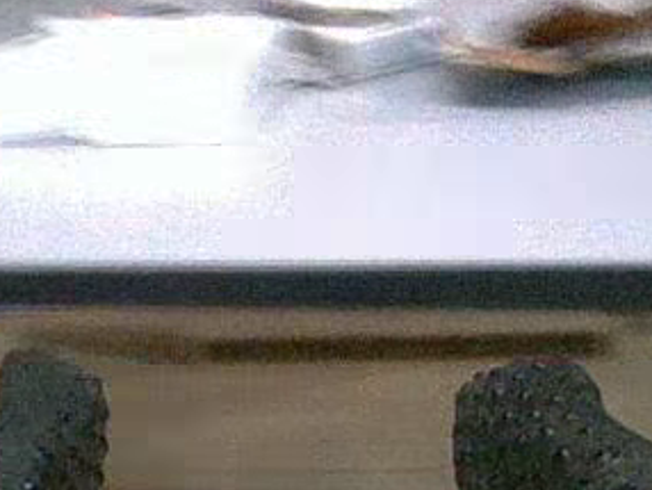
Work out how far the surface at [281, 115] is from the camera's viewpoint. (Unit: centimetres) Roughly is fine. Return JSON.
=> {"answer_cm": 44}
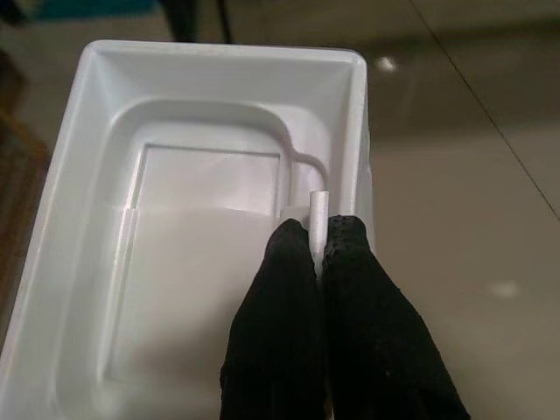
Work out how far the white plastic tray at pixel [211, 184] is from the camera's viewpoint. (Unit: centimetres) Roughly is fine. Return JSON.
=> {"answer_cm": 13}
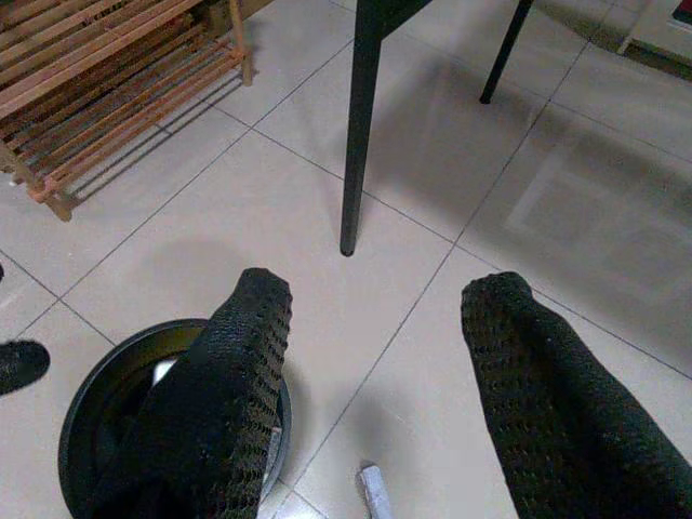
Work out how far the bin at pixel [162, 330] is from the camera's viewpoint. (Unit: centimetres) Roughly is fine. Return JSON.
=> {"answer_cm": 54}
